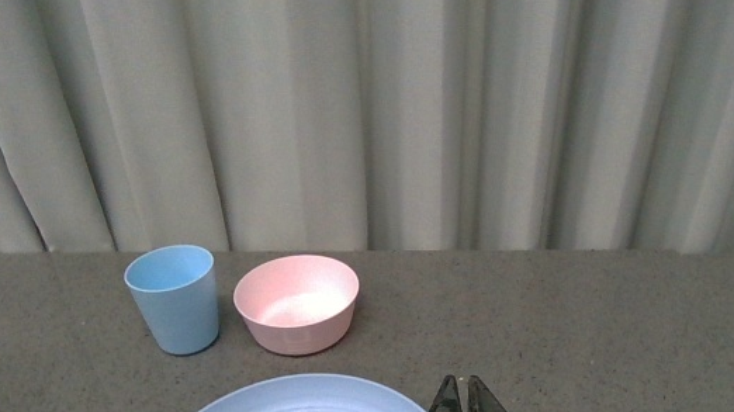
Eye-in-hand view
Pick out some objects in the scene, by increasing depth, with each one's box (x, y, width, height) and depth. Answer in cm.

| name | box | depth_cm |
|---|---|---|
| light blue cup | [124, 245, 95, 109] | 50.8 |
| pink bowl | [233, 255, 126, 101] | 57.9 |

